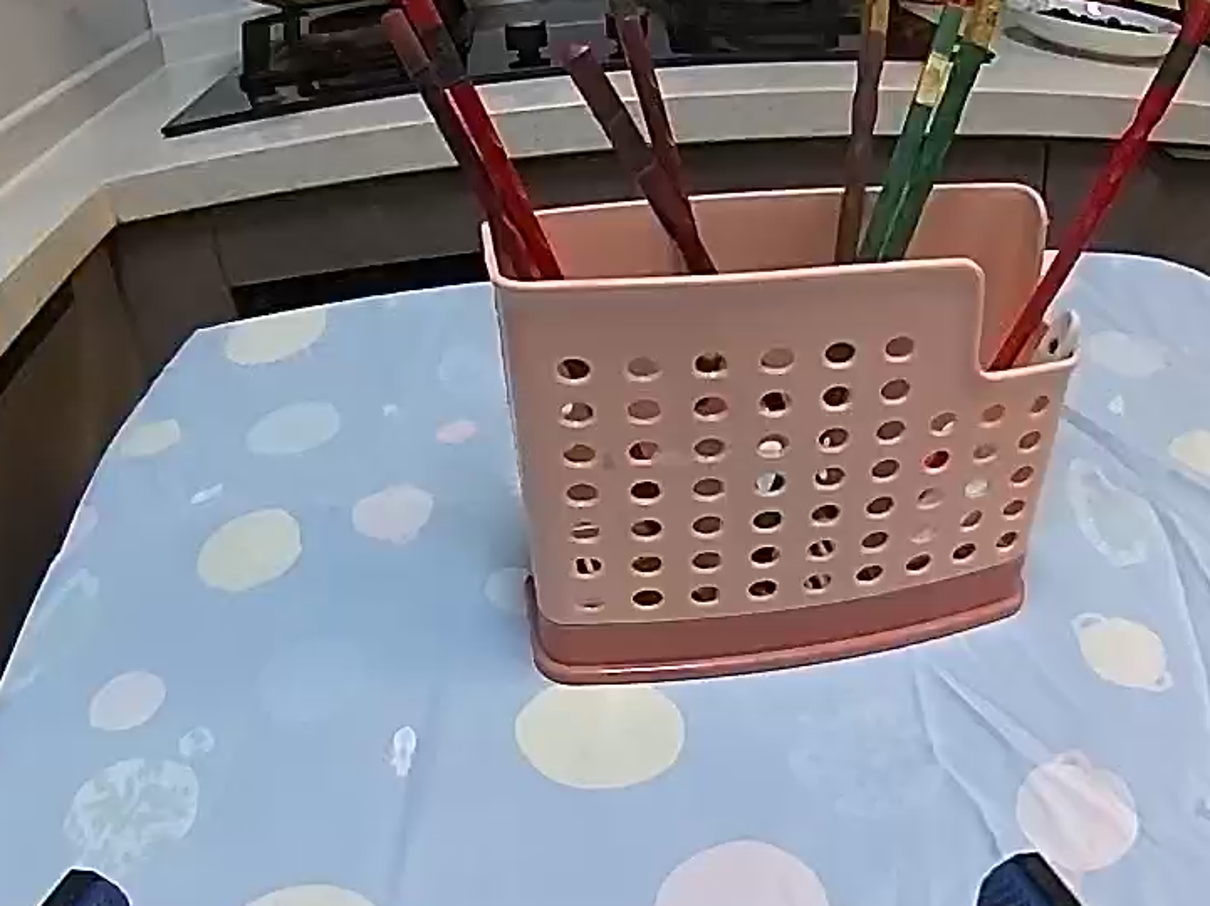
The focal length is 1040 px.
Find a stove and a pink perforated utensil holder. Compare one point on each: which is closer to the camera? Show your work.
Stove: at (715, 10), depth ≈ 93.2 cm
Pink perforated utensil holder: at (772, 457), depth ≈ 30.0 cm
Compare the depths: 30.0 < 93.2
Closer to the camera: pink perforated utensil holder
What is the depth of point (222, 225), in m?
0.790
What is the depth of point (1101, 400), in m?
0.465
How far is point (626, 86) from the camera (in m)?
0.773
